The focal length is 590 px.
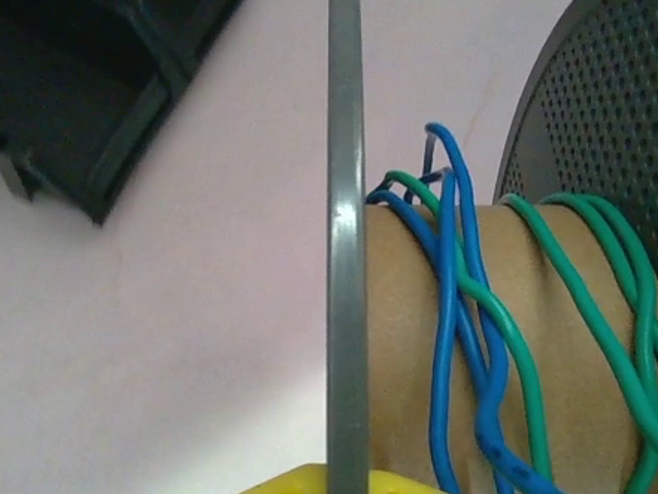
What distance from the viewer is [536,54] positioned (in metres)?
0.565

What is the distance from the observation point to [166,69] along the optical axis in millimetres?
393

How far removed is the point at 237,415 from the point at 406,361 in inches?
11.70

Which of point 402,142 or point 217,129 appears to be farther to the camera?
point 402,142

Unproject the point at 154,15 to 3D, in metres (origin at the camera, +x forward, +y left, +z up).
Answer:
(0.375, 0.109, 0.144)

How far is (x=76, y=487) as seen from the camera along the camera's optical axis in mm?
346

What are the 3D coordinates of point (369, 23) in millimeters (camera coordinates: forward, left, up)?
(515, -35, 192)

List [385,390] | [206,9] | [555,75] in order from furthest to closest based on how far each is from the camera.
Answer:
1. [206,9]
2. [555,75]
3. [385,390]

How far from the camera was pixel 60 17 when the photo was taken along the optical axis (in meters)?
0.389

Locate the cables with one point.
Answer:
[496,341]

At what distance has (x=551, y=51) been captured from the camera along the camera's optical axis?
6.59 inches

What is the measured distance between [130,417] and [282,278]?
13.8 centimetres

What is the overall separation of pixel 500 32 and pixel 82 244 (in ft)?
1.367

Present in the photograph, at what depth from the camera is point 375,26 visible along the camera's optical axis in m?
0.516

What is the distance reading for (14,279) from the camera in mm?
370

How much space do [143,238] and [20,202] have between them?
0.080m

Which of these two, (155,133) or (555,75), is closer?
(555,75)

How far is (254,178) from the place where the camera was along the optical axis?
440 millimetres
